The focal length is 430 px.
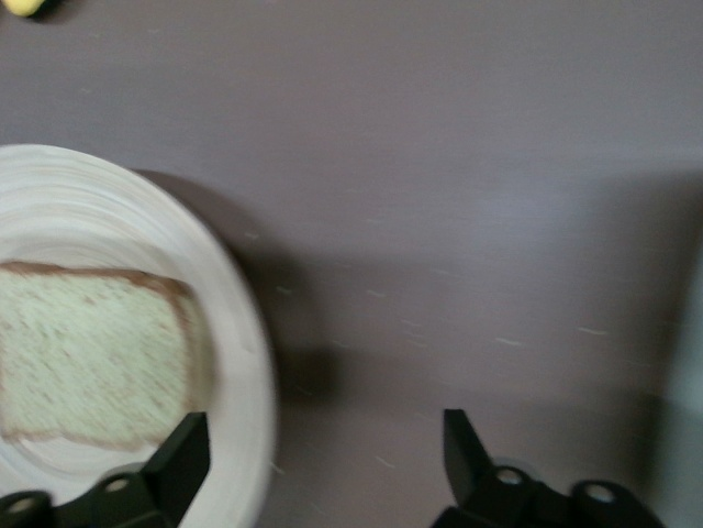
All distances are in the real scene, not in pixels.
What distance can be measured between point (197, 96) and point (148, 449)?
230 mm

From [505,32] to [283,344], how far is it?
227 millimetres

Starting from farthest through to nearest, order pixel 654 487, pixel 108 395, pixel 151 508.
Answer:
pixel 108 395, pixel 654 487, pixel 151 508

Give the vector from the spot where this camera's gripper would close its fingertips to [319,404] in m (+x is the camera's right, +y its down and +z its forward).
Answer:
(-0.011, 0.027, 0.103)

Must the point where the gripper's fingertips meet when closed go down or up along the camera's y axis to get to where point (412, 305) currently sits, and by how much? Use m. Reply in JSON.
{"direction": "up", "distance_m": 0.036}

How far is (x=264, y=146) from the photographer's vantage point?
26.5cm

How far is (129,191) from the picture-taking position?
0.787ft

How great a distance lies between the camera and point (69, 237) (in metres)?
0.260

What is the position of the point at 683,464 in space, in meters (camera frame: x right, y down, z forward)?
(0.179, 0.108, 0.230)

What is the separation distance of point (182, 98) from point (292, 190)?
0.095 m

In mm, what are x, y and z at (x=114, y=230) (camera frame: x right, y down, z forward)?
(-142, -21, 251)

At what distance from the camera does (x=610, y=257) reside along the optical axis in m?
0.238

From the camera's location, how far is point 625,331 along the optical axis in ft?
0.779

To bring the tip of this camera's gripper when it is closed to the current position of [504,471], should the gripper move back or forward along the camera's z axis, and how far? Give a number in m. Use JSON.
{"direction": "back", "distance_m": 0.057}

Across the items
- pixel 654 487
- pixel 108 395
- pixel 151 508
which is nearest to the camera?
pixel 151 508

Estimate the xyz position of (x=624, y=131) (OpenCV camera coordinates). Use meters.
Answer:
(0.150, -0.075, 0.234)

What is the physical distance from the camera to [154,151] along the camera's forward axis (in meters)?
0.277

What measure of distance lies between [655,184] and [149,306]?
0.987 feet

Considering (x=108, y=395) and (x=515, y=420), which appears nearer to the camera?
(x=515, y=420)

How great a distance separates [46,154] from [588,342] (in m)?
0.330

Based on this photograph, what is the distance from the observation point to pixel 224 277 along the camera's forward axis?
0.239 meters

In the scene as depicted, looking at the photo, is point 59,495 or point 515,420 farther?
point 59,495

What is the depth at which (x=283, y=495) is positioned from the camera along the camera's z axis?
27.2 centimetres

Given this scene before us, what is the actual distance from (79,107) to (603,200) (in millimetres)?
336

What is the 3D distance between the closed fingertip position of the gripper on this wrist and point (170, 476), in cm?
6.1

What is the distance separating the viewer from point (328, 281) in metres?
0.262

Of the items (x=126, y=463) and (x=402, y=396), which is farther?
(x=126, y=463)
